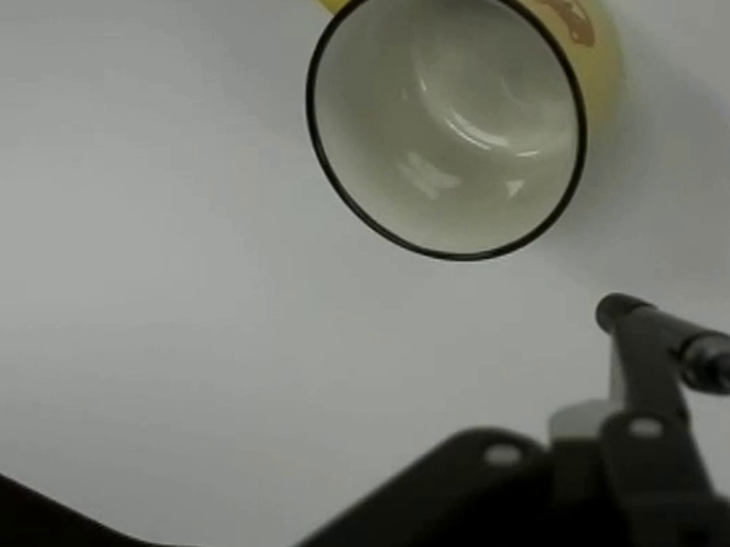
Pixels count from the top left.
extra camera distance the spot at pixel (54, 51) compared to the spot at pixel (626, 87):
99 millimeters.
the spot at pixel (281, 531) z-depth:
570 millimeters.
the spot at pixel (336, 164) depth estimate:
349 millimeters.
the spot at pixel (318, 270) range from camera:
477 millimeters.
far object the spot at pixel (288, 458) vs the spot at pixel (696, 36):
The spot at pixel (288, 458).
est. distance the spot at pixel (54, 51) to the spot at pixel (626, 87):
258 millimeters.
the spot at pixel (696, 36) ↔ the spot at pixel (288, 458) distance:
305 millimeters.
